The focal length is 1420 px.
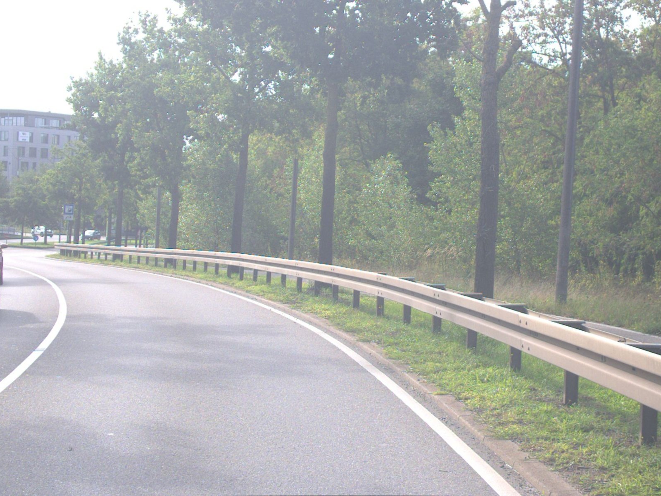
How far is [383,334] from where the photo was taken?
1770 cm

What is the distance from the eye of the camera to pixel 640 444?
917 cm

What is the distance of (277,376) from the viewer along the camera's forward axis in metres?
14.2

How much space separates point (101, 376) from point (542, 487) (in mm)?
7027

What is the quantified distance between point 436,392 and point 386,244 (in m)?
37.8

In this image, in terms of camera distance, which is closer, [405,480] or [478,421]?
[405,480]

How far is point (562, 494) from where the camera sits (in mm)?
7763

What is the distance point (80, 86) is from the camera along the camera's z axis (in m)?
63.7

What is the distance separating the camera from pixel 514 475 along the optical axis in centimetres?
851

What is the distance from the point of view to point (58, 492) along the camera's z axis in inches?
322

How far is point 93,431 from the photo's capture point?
10.4 m

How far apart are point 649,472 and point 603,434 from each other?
1.54m

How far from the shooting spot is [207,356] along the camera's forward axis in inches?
630

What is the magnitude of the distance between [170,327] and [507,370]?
26.0 ft

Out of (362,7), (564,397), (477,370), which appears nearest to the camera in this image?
(564,397)

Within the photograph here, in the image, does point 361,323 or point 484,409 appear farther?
point 361,323

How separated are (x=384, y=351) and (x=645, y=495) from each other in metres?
8.48

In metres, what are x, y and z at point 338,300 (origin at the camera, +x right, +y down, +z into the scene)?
(0.15, 0.90, 24.54)

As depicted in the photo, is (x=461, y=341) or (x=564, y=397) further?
(x=461, y=341)

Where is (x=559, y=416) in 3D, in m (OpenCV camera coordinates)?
(1.68, 1.23, 10.36)

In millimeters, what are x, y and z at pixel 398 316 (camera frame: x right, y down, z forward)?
(1009, 1000, 20881)

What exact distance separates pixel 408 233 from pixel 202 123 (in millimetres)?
8261

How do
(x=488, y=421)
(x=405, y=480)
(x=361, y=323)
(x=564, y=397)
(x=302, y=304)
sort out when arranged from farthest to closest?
(x=302, y=304), (x=361, y=323), (x=564, y=397), (x=488, y=421), (x=405, y=480)
